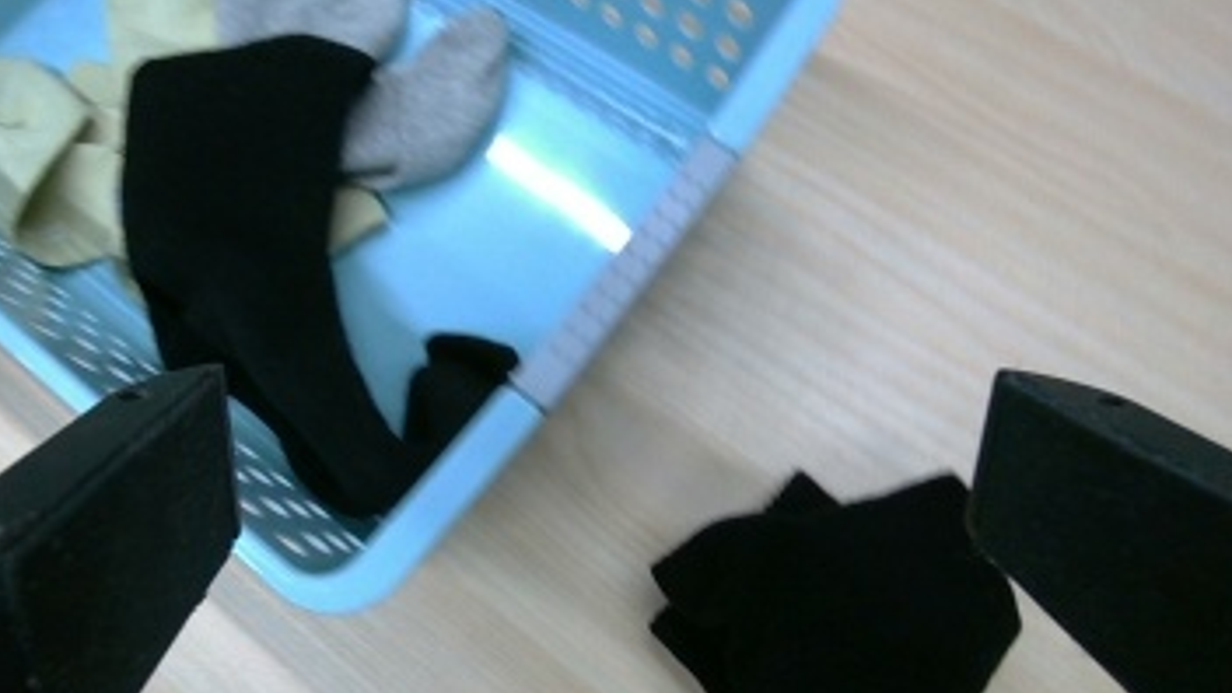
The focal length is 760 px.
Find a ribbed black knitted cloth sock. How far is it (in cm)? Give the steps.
Pixel: (838, 624)
Endpoints: (656, 619), (1016, 619)
Size in pixels = 1016 - 656 = 360 px
True size: about 10.2 cm
Depth = focal length * true size / size in pixels = 760 * 10.2 / 360 = 21.5 cm
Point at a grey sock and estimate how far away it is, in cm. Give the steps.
Pixel: (421, 120)
Endpoints: (371, 185), (494, 15)
Size in pixels = sqrt((494 - 371)^2 + (185 - 15)^2) = 210 px
True size: about 7.6 cm
Depth = focal length * true size / size in pixels = 760 * 7.6 / 210 = 27.5 cm
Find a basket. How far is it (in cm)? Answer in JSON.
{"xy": [670, 15], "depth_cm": 25.1}
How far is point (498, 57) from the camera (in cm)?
27.5
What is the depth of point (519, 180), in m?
0.28
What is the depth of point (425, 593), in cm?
24.1
